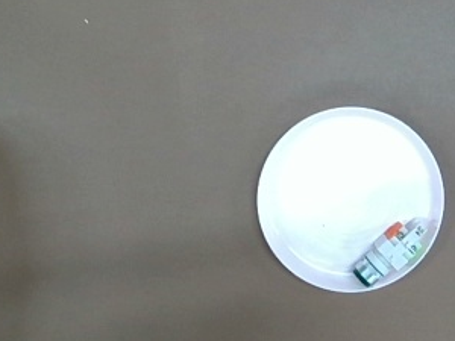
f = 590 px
1. Would you need to subtract from the white plate at pixel [349, 172]'s x-coordinate to reach the centre's x?
Yes
2. To look directly at the white plate at pixel [349, 172], should a person sharing the camera's viewpoint turn left or right?
Right
